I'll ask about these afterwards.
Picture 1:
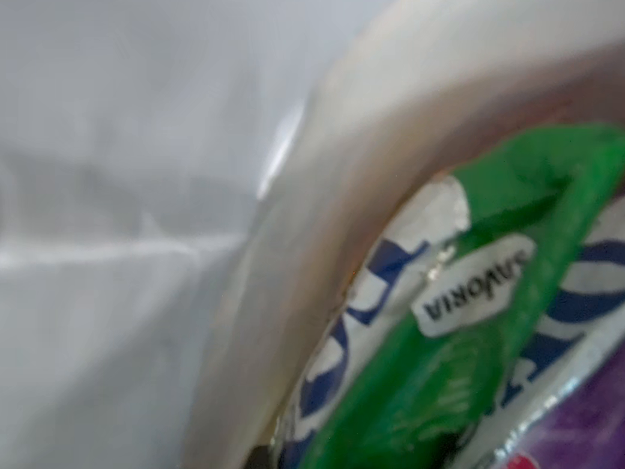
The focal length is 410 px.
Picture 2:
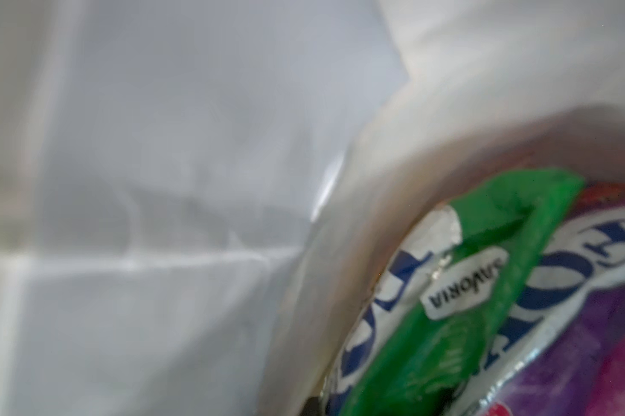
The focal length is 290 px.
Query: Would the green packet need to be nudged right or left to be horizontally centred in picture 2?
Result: left
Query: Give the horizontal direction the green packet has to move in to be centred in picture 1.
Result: left
